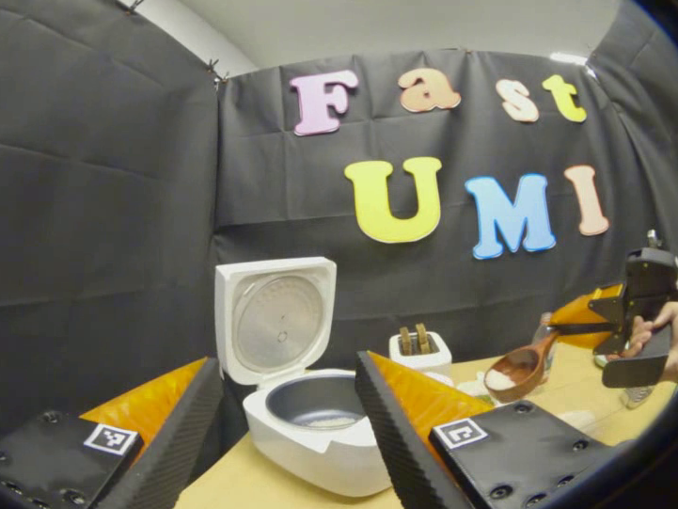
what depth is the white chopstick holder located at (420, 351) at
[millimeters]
680

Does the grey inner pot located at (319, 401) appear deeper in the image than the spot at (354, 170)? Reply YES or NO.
NO.

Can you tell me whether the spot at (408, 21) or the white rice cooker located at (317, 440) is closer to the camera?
white rice cooker located at (317, 440)

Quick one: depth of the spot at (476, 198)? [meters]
0.976

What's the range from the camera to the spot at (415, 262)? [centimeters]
100.6

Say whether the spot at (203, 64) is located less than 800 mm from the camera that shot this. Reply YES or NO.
NO.

